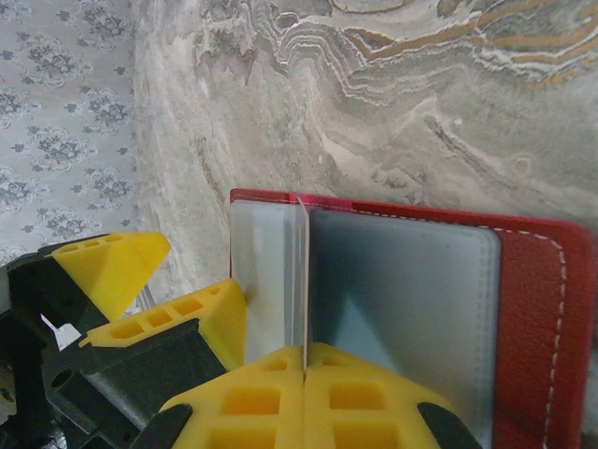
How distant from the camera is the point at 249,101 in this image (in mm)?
170

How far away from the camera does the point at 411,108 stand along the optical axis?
0.292ft

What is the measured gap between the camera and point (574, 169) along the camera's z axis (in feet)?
0.198

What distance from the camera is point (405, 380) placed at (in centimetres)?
7.1

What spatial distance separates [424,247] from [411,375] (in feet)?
0.100

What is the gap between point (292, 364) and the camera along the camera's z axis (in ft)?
0.262

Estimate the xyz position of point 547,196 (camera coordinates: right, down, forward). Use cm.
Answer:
(4.4, -0.5, 6.4)

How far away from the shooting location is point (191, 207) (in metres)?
0.274

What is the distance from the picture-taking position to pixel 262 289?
151mm

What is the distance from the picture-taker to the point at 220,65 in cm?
20.1

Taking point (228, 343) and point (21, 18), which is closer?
point (228, 343)

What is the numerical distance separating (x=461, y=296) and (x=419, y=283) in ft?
0.034

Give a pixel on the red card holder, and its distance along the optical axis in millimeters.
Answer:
(537,309), 61 millimeters

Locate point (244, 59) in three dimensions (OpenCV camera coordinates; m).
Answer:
(-0.027, -0.078, 0.172)

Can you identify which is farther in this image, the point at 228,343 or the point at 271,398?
the point at 228,343

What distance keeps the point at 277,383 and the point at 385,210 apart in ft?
0.162

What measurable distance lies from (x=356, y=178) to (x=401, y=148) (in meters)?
0.019

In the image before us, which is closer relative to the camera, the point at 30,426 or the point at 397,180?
the point at 397,180
